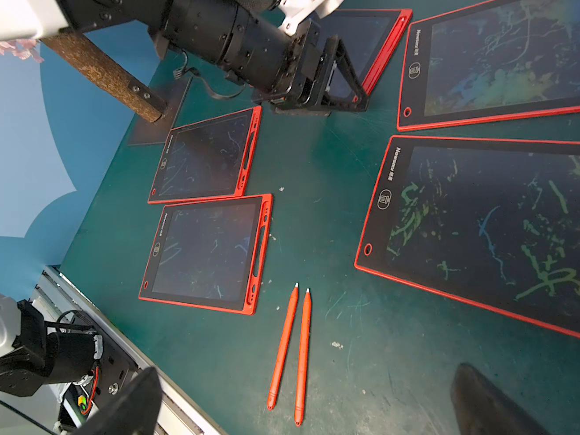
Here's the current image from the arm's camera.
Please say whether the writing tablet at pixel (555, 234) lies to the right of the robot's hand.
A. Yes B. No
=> A.
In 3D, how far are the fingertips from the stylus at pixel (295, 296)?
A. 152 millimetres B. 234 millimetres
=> B.
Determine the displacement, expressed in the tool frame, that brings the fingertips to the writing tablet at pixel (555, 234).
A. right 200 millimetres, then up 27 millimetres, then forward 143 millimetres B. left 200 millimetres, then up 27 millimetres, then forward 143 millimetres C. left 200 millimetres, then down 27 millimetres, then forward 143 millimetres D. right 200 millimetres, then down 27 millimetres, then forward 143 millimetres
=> D.
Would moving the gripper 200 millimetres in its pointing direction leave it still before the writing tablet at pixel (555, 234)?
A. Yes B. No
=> B.
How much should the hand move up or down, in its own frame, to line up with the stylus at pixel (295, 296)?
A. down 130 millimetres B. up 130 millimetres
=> A.
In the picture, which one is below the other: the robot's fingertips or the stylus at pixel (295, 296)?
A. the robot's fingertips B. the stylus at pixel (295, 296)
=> A.
